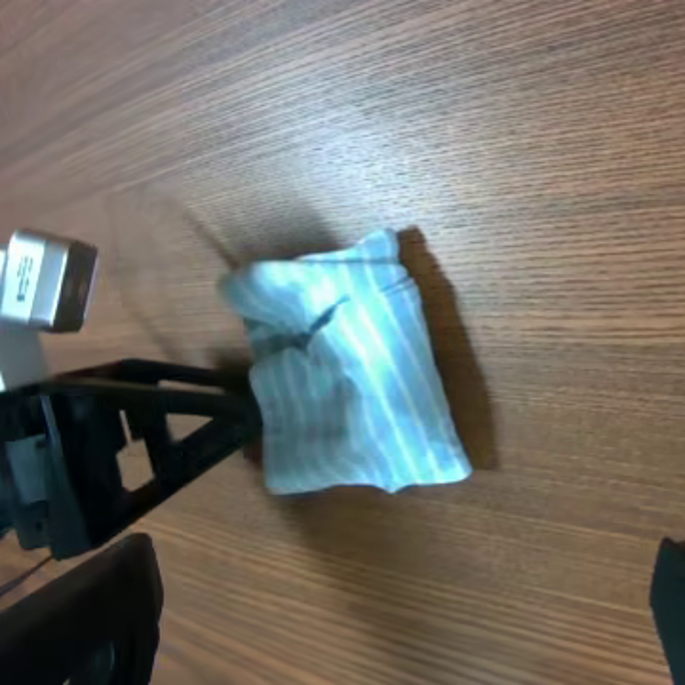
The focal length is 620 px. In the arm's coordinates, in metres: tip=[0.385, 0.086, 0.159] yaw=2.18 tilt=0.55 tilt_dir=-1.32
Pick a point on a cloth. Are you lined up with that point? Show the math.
Cloth: pixel (343, 377)
Going straight down, the gripper lands at: (641, 339)
Gap right in the image ≈ -0.129 m
Gap up in the image ≈ -0.032 m
Image right, in the arm's axes = (cos(yaw), sin(yaw)) = (cos(2.18), sin(2.18)) = (-0.572, 0.820)
Image up, in the arm's axes = (-sin(yaw), cos(yaw)) = (-0.820, -0.572)
Move = gap right × image right + gap up × image up = -0.129 × (-0.572, 0.820) + (-0.032) × (-0.820, -0.572) = (0.100, -0.087) m
Target = tip + move = (0.385, 0.086) + (0.100, -0.087) = (0.485, -0.001) m
Length of the move = √(0.100² + (-0.087)²) = 0.133 m
Lined up (within 0.02 m)? 0.133 ≥ 0.02, so no
